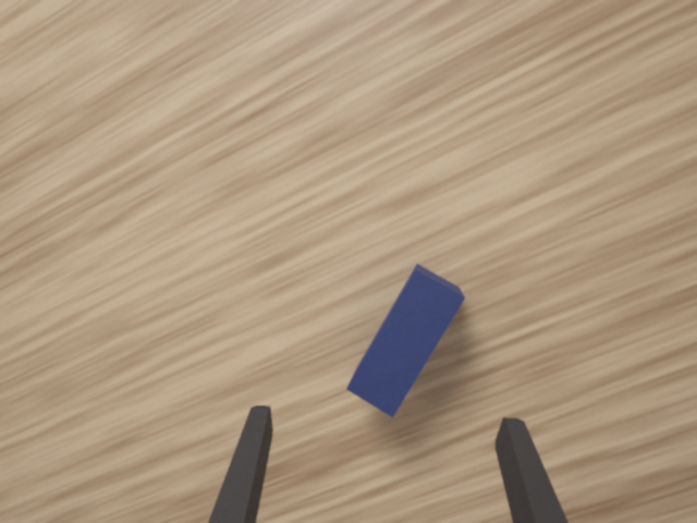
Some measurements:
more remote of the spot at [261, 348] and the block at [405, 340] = spot at [261, 348]
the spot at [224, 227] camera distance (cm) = 27
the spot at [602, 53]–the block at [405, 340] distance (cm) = 17
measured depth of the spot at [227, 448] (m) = 0.28
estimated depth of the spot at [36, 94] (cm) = 28
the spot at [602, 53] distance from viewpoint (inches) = 9
